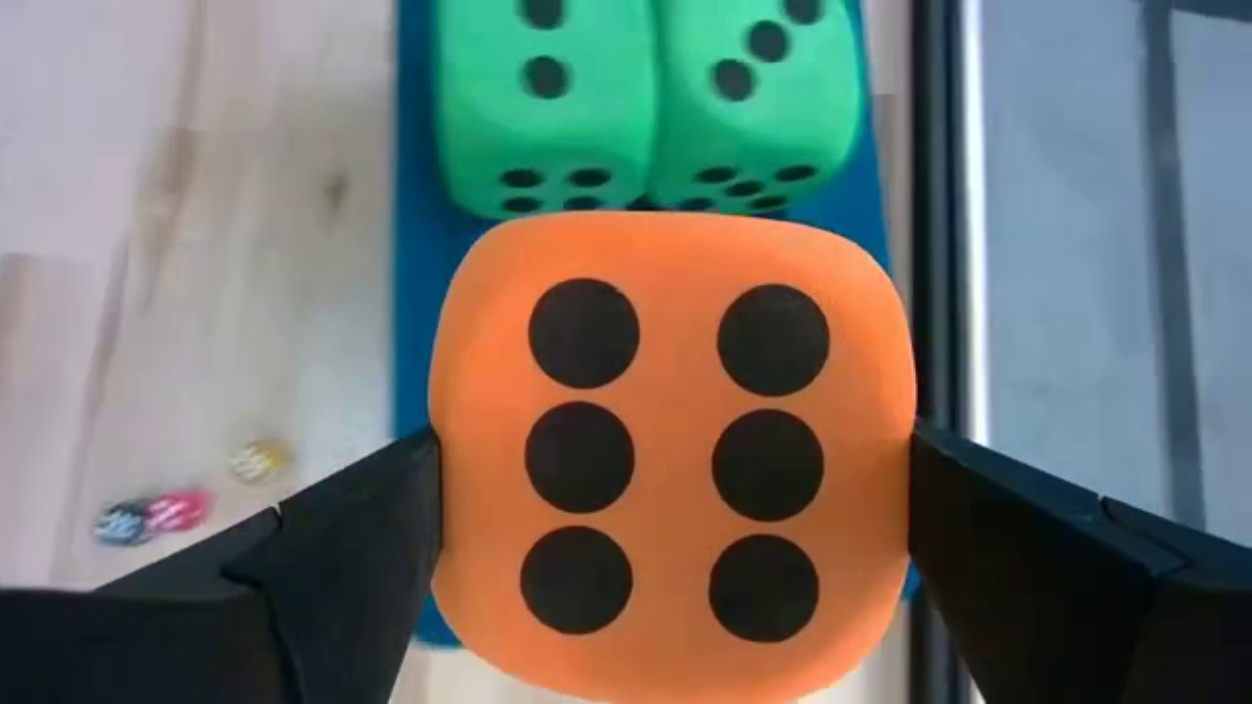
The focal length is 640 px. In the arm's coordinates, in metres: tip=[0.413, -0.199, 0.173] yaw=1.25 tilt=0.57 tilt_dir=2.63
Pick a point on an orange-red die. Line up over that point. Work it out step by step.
Orange-red die: at (671, 374)
Going straight down, the gripper lands at: (683, 455)
Offset right in the picture: about -0.005 m
Offset up in the picture: about 0.012 m
Picture right, in the arm's axes = (cos(yaw), sin(yaw)) = (cos(1.25), sin(1.25)) = (0.315, 0.949)
Picture up, in the arm's axes = (-sin(yaw), cos(yaw)) = (-0.949, 0.315)
Move = offset right * picture right + offset up * picture up = -0.005 * (0.315, 0.949) + 0.012 * (-0.949, 0.315) = (-0.013, -0.001) m
Target = tip + move = (0.413, -0.199) + (-0.013, -0.001) = (0.400, -0.200) m
Length of the move = sqrt((-0.013)^2 + (-0.001)^2) = 0.013 m
Lined up before the move (within 0.02 m)? 0.013 < 0.02, so yes
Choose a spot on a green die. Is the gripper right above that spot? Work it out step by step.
Green die: at (544, 61)
Going straight down, the gripper lands at: (683, 455)
Offset right in the picture: about -0.028 m
Offset up in the picture: about 0.137 m
Picture right, in the arm's axes = (cos(yaw), sin(yaw)) = (cos(1.25), sin(1.25)) = (0.315, 0.949)
Picture up, in the arm's axes = (-sin(yaw), cos(yaw)) = (-0.949, 0.315)
Move = offset right * picture right + offset up * picture up = -0.028 * (0.315, 0.949) + 0.137 * (-0.949, 0.315) = (-0.139, 0.017) m
Target = tip + move = (0.413, -0.199) + (-0.139, 0.017) = (0.274, -0.182) m
Length of the move = sqrt((-0.139)^2 + 0.017^2) = 0.140 m
Lined up (within 0.02 m)? 0.140 >= 0.02, so no
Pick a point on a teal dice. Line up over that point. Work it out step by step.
Teal dice: at (675, 100)
Going straight down, the gripper lands at: (683, 455)
Offset right in the picture: about 0.020 m
Offset up in the picture: about 0.130 m
Picture right, in the arm's axes = (cos(yaw), sin(yaw)) = (cos(1.25), sin(1.25)) = (0.315, 0.949)
Picture up, in the arm's axes = (-sin(yaw), cos(yaw)) = (-0.949, 0.315)
Move = offset right * picture right + offset up * picture up = 0.020 * (0.315, 0.949) + 0.130 * (-0.949, 0.315) = (-0.117, 0.060) m
Target = tip + move = (0.413, -0.199) + (-0.117, 0.060) = (0.296, -0.139) m
Length of the move = sqrt((-0.117)^2 + 0.060^2) = 0.131 m
Lined up before the move (within 0.02 m)? 0.131 >= 0.02, so no
